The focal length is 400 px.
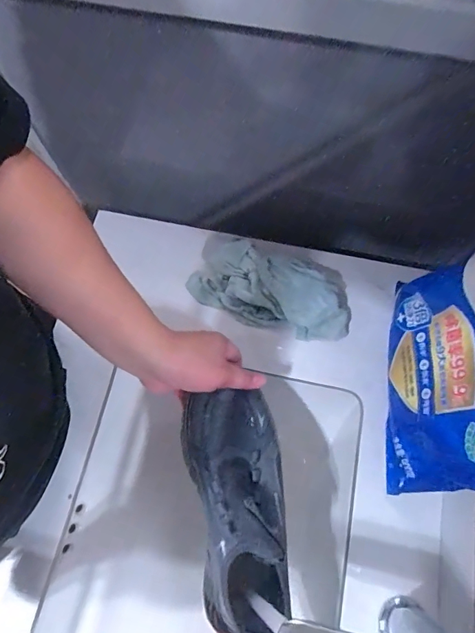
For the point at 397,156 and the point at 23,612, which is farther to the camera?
the point at 23,612

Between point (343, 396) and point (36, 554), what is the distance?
1.238 feet

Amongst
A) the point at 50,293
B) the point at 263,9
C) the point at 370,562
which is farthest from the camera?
the point at 370,562

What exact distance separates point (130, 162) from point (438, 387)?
0.521m

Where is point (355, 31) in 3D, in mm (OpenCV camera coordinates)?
(83, -201, 278)

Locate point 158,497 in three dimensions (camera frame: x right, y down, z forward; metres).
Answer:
(-0.105, 0.241, 0.524)

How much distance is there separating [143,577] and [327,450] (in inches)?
11.12

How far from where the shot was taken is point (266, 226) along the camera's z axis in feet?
2.036

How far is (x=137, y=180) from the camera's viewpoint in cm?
63.8

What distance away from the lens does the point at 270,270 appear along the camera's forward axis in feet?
1.519

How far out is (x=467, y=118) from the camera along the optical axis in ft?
1.190

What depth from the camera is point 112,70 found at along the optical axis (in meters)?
0.407

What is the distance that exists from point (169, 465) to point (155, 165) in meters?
0.436

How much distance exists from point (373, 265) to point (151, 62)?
0.337 metres

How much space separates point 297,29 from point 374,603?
1.694 feet

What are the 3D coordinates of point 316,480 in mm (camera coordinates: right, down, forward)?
(105, 219, 526)

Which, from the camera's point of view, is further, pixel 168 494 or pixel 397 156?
pixel 168 494

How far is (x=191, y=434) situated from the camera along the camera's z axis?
15.95 inches

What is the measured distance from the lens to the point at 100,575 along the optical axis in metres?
0.474

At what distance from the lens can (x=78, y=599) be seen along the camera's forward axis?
1.482ft

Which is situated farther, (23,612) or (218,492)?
(23,612)

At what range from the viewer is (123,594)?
48.1cm

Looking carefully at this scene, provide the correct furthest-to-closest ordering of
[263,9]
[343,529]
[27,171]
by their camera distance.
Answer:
[343,529], [27,171], [263,9]
